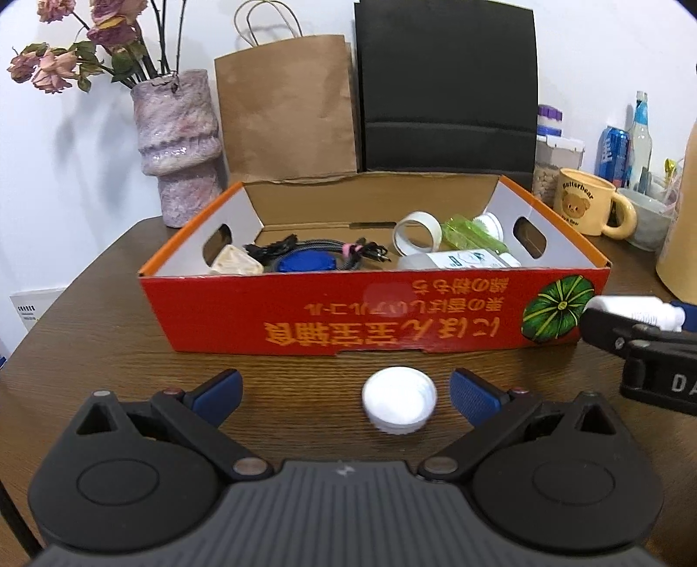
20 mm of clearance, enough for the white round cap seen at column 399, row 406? no
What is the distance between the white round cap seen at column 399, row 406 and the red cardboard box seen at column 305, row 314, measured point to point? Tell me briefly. Roughly 78 mm.
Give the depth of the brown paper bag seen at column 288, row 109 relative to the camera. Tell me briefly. About 410 mm from the camera.
